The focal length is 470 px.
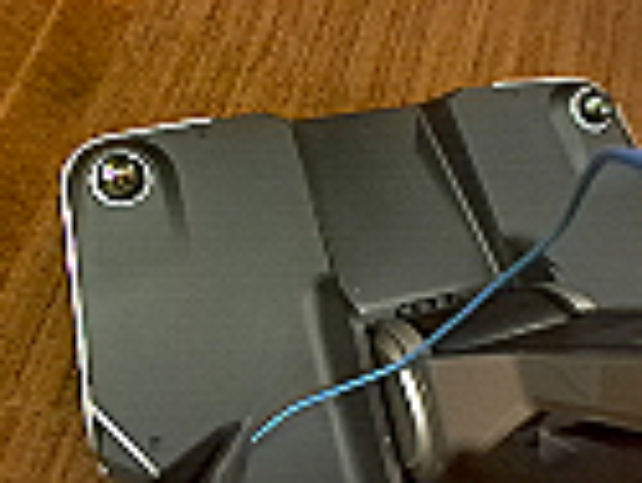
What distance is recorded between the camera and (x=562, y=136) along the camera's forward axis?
55.3 cm

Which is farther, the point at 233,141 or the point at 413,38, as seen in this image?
the point at 413,38

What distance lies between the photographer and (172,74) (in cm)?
74.7

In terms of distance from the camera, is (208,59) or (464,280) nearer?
(464,280)

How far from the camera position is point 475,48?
900mm

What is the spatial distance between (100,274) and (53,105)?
0.43 meters

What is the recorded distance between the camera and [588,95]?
0.57 meters

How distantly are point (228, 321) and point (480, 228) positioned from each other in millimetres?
293

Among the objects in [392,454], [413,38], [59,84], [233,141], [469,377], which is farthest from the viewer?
[413,38]

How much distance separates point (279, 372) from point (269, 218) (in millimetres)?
145

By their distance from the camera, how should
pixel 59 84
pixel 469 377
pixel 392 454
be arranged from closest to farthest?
pixel 469 377, pixel 392 454, pixel 59 84

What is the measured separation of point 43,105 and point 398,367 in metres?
0.67

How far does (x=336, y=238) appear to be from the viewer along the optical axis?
19.39 inches

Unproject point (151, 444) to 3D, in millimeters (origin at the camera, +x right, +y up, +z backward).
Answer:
(-144, -172, -392)

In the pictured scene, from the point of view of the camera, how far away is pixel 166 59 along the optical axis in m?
0.74

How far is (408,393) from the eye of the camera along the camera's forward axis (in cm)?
34.7

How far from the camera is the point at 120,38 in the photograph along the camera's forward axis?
29.32 inches

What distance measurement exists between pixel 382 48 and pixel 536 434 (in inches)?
29.39

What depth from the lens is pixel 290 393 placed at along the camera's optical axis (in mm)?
410

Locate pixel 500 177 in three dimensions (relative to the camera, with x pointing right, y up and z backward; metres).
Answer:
(0.199, 0.071, -0.519)

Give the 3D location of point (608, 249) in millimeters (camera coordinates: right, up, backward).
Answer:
(321, -9, -527)

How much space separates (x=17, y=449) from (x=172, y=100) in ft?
1.79

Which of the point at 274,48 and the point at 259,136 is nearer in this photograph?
the point at 259,136
